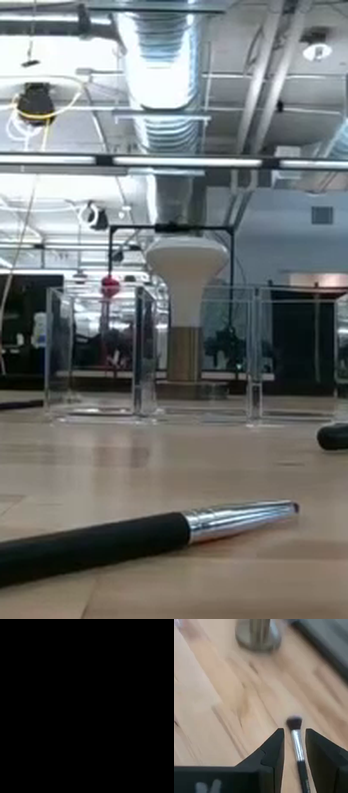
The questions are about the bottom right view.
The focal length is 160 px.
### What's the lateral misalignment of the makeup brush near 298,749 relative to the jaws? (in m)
0.018 metres right

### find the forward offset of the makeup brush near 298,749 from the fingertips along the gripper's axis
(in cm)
approximately 10.8 centimetres

